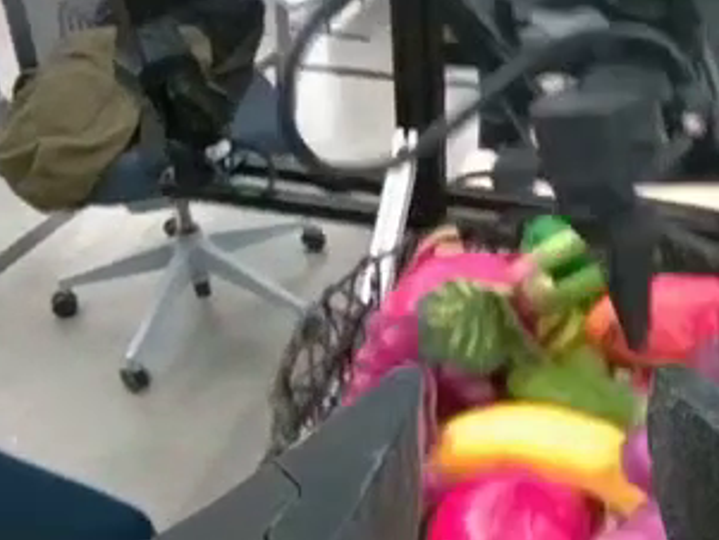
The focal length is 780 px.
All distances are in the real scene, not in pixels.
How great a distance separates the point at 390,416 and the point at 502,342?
1.072ft

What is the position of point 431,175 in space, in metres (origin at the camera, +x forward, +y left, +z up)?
(0.703, -0.067, 0.085)

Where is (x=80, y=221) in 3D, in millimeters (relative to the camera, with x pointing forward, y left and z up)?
(2554, 851, 150)

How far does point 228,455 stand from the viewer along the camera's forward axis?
5.577ft

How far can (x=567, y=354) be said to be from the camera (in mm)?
422

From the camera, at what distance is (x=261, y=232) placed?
2252 millimetres

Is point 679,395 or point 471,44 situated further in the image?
point 471,44

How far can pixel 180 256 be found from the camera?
2.04 m

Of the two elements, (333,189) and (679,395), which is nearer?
(679,395)

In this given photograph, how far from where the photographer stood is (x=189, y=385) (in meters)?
1.89

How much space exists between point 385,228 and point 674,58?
40.4 cm

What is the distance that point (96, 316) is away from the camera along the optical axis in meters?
2.14

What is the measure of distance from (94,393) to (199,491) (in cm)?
42.7

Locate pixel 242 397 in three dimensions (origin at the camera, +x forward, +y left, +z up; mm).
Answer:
(1832, 259, -293)

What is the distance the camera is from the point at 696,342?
0.42m

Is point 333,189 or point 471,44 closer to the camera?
point 471,44

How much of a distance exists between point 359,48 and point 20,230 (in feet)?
5.37

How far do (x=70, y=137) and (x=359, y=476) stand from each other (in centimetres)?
166.8

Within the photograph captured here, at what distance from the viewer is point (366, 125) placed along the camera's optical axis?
9.747 ft

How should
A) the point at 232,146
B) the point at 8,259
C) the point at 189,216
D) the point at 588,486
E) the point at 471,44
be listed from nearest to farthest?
the point at 588,486 → the point at 471,44 → the point at 232,146 → the point at 189,216 → the point at 8,259

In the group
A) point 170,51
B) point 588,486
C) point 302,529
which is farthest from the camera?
point 170,51

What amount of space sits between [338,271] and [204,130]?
1.35 meters

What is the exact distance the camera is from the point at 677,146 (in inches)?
10.70
